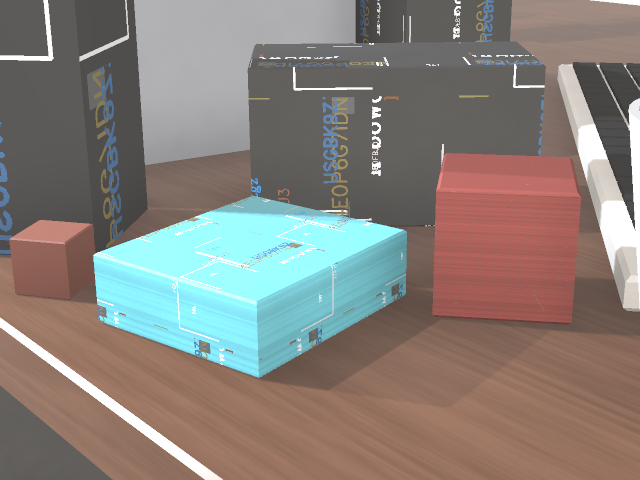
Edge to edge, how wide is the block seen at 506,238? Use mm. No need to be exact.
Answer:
48 millimetres
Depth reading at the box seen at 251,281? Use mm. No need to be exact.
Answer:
344 millimetres
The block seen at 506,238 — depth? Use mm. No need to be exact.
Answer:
366 millimetres
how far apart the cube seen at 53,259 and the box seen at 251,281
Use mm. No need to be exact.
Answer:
93 millimetres
